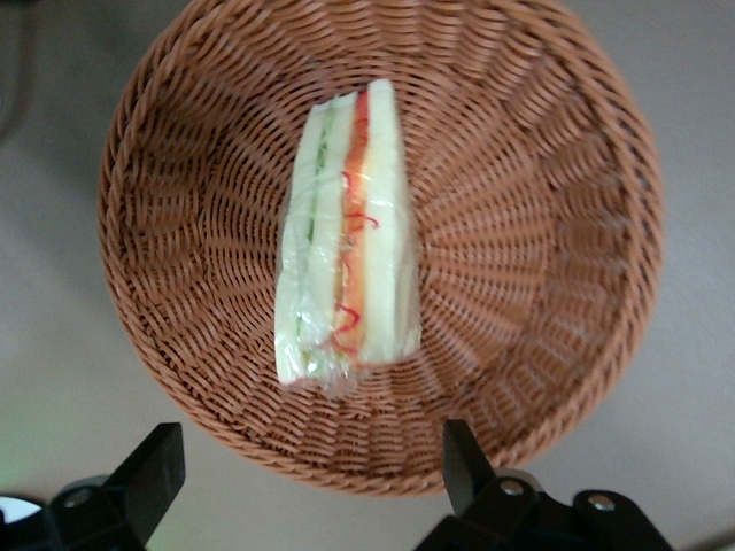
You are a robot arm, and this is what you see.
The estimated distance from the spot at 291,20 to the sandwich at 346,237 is 116 millimetres.
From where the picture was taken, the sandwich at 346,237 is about 182 millimetres away.
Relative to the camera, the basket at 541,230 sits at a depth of 251 millimetres.
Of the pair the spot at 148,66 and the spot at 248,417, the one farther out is the spot at 248,417.
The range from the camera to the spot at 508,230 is 249 millimetres.
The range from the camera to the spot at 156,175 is 246 millimetres.
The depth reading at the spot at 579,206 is 232 millimetres.
